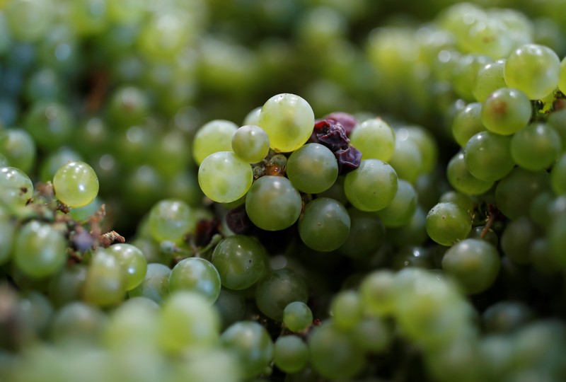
For my lab report, what is the width of the pale green grape at <286, 122> in millimeters?
=> Around 14 mm.
For my lab report, what is the width of the green grape at <187, 322> in millimeters?
=> Around 13 mm.
Compute the norm of the vector from the pale green grape at <286, 122> to the green grape at <187, 322>. Answer in millimeters.
=> Around 60 mm.
